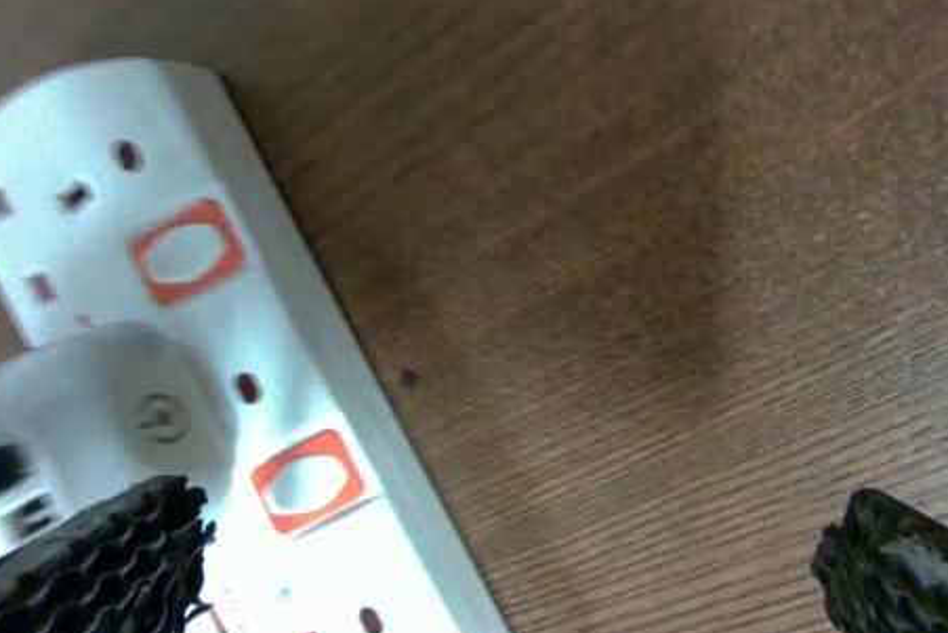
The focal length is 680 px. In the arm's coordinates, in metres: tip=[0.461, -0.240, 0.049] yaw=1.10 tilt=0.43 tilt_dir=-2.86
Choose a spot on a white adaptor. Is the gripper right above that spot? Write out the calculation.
White adaptor: at (194, 375)
Spot straight below the gripper: (596, 402)
Offset right in the image ≈ -0.077 m
Offset up in the image ≈ 0.007 m
Image right, in the arm's axes = (cos(yaw), sin(yaw)) = (cos(1.10), sin(1.10)) = (0.454, 0.891)
Image up, in the arm's axes = (-sin(yaw), cos(yaw)) = (-0.891, 0.454)
Move = offset right × image right + offset up × image up = -0.077 × (0.454, 0.891) + 0.007 × (-0.891, 0.454) = (-0.041, -0.065) m
Goal = tip + move = (0.461, -0.240) + (-0.041, -0.065) = (0.420, -0.305) m
Distance to move = √((-0.041)² + (-0.065)²) = 0.077 m
Lined up (within 0.02 m)? 0.077 ≥ 0.02, so no
